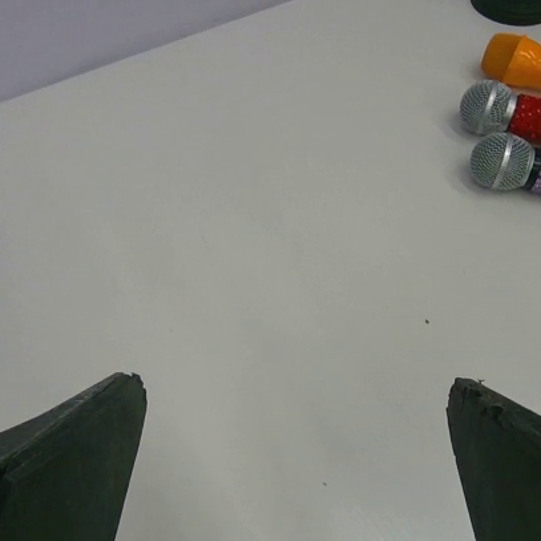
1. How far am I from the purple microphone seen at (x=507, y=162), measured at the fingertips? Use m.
0.388
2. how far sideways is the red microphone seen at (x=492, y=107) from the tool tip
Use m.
0.183 to the right
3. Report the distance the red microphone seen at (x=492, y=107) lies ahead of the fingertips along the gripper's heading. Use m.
0.385
